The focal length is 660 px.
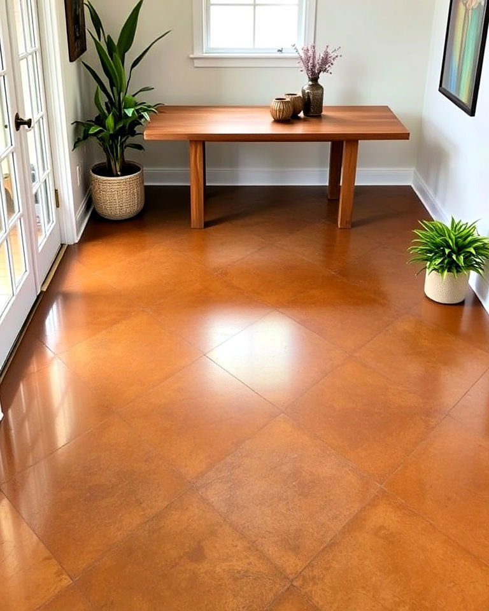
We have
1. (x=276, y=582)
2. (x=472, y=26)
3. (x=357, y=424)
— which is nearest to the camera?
(x=276, y=582)

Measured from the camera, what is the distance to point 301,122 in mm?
4211

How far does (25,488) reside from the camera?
2.23 m

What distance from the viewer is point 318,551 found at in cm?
202

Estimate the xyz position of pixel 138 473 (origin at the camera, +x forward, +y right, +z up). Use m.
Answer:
(2.30, -0.37, -0.58)

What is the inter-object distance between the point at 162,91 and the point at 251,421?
305 cm

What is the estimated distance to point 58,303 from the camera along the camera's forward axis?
3.40m

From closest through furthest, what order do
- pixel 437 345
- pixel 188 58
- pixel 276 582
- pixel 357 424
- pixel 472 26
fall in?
pixel 276 582 → pixel 357 424 → pixel 437 345 → pixel 472 26 → pixel 188 58

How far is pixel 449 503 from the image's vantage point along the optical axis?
7.18 ft

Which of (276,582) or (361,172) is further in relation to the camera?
(361,172)

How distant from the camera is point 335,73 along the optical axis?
4734 mm

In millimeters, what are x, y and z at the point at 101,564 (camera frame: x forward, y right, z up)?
(1961, -425, -769)

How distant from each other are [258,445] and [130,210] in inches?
94.6

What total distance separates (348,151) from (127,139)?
1.47m

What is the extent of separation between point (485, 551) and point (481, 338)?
1.33 meters

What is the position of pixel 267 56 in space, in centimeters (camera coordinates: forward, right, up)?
(467, 16, 176)

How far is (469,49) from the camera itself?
3.77 m

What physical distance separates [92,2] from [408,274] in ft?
9.23

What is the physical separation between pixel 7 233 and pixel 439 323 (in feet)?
6.84

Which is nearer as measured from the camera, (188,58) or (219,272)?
(219,272)

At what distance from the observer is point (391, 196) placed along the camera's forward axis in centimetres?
491

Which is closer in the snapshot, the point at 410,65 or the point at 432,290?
the point at 432,290

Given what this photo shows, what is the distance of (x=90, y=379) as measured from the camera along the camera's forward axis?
2.79 meters
